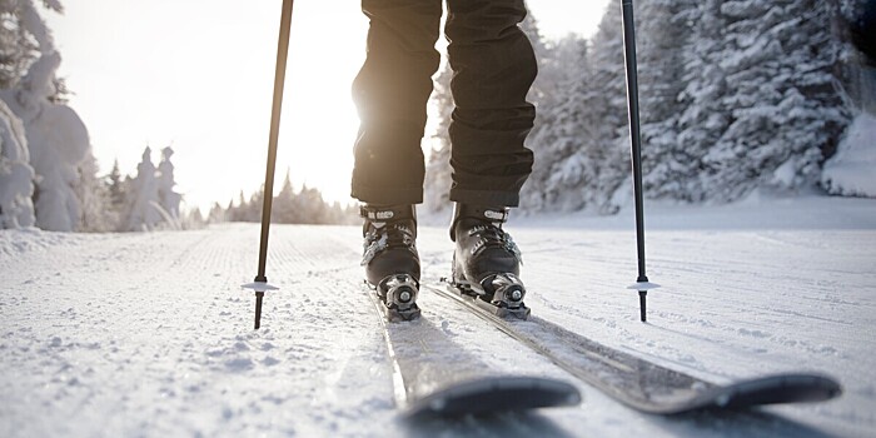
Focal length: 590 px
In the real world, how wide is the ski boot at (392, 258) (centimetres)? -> Roughly 10.8 centimetres.
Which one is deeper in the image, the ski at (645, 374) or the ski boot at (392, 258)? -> The more distant is the ski boot.
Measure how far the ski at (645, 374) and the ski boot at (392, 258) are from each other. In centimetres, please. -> approx 56.6 centimetres
